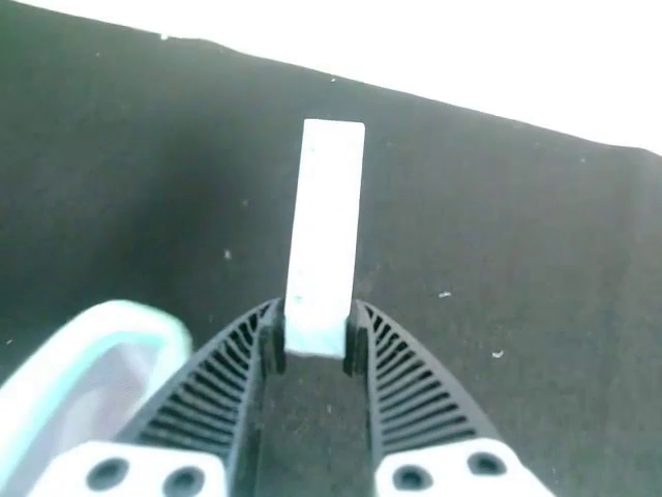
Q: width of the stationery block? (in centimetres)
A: The real width of the stationery block is roughly 1.9 cm.
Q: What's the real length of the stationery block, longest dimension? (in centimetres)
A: Based on the photo, the length of the stationery block is estimated at 7.1 cm.
